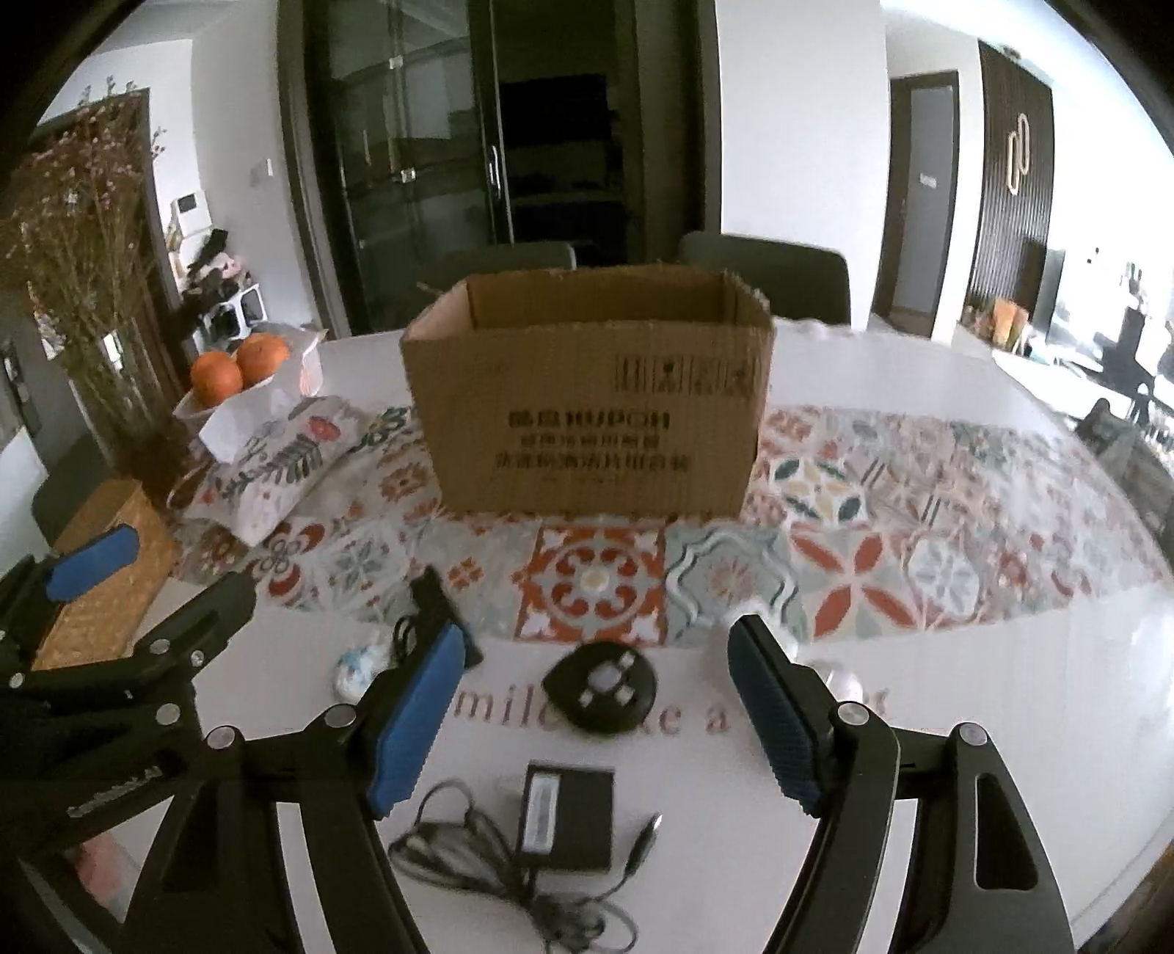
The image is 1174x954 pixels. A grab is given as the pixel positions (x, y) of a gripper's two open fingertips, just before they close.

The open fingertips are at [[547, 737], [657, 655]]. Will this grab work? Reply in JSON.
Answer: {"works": true}

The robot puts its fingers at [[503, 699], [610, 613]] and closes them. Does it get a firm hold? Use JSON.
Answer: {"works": false, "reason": "slips"}

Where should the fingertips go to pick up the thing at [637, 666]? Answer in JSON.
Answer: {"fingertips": [[527, 700], [674, 688]]}

